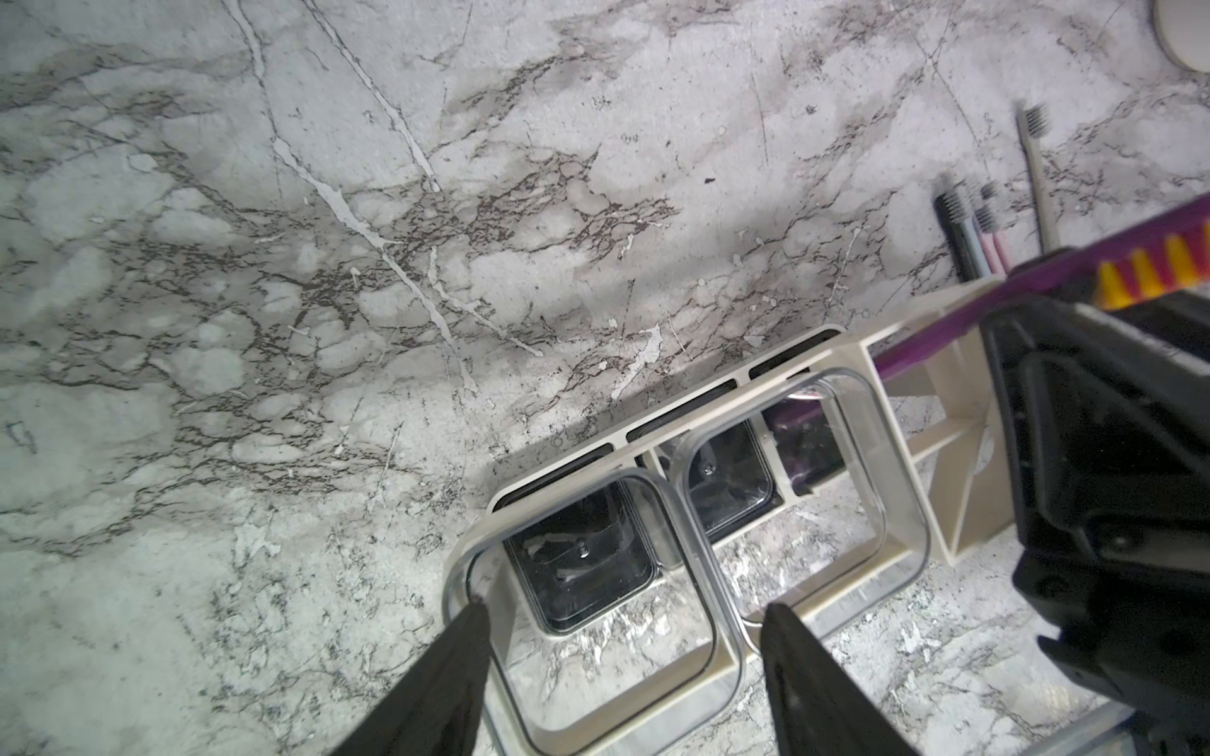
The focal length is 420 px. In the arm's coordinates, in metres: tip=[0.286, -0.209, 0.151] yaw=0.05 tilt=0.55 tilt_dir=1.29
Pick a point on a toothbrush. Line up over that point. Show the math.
Toothbrush: pixel (1031, 119)
Spot straight below the gripper: (568, 496)
Offset right in the picture ~ 0.317 m
Offset up in the picture ~ 0.230 m
Picture right, in the arm's axes = (cos(yaw), sin(yaw)) = (cos(0.05), sin(0.05)) = (0.999, 0.050)
Picture up, in the arm's axes = (-sin(yaw), cos(yaw)) = (-0.050, 0.999)
Move = offset right * picture right + offset up * picture up = 0.317 * (0.999, 0.050) + 0.230 * (-0.050, 0.999) = (0.305, 0.246) m
New position = tip + move = (0.286, -0.209) + (0.305, 0.246) = (0.591, 0.037) m
Distance to move = sqrt(0.305**2 + 0.246**2) = 0.392 m
Lined up before the move (within 0.02 m)? 0.392 >= 0.02, so no
